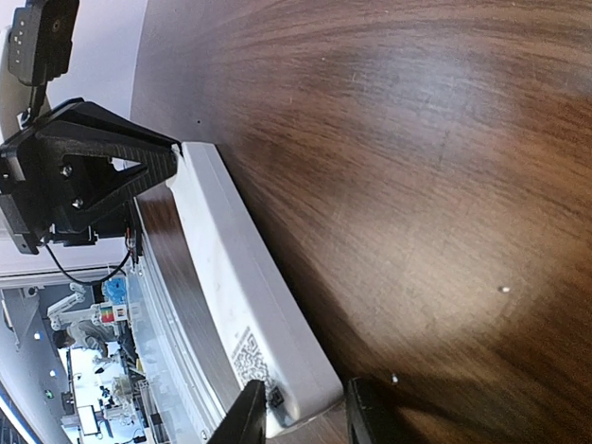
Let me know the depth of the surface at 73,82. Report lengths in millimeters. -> Maybe 499 mm.
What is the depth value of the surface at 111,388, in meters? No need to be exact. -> It's 2.73 m away.
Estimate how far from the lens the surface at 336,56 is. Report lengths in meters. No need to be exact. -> 0.09 m.
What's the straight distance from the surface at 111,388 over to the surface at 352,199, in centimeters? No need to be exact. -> Looks like 377 cm.
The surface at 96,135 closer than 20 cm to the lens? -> yes
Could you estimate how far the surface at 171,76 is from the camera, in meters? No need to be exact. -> 0.27 m from the camera.
